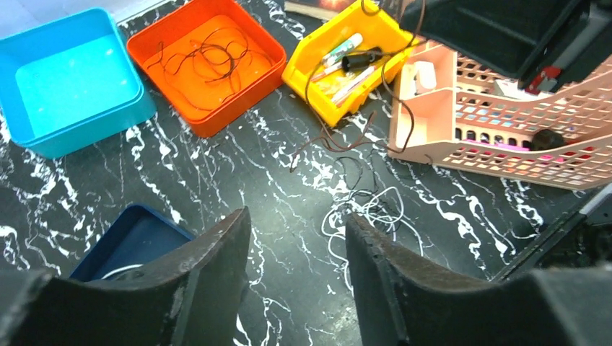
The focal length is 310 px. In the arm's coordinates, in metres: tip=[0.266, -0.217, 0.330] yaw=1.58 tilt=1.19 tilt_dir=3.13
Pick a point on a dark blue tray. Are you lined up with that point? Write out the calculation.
Dark blue tray: at (143, 236)
Where the gripper would land if it went straight down: (282, 254)
Gap right in the image ~ -0.199 m
Gap up in the image ~ 0.023 m
Image right, in the arm's axes = (cos(yaw), sin(yaw)) = (cos(1.58), sin(1.58)) = (-0.009, 1.000)
Image up, in the arm's axes = (-sin(yaw), cos(yaw)) = (-1.000, -0.009)
Move = gap right * image right + gap up * image up = -0.199 * (-0.009, 1.000) + 0.023 * (-1.000, -0.009) = (-0.021, -0.199) m
Target = tip + move = (0.266, -0.217) + (-0.021, -0.199) = (0.245, -0.416) m
Length of the move = sqrt((-0.021)**2 + (-0.199)**2) = 0.200 m
Lined up (within 0.02 m)? 0.200 >= 0.02, so no
